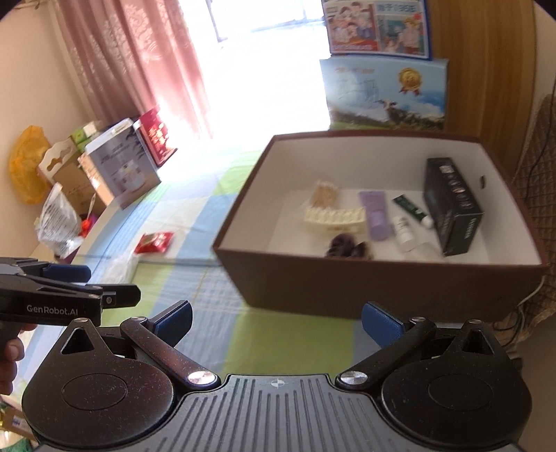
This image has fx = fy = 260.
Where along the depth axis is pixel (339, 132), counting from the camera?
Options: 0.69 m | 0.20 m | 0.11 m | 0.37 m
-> 0.37 m
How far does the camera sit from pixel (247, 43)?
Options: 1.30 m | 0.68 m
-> 1.30 m
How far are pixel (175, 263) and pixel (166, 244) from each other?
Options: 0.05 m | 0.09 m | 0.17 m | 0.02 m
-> 0.05 m
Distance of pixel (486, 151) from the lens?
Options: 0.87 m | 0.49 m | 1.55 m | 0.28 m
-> 0.28 m
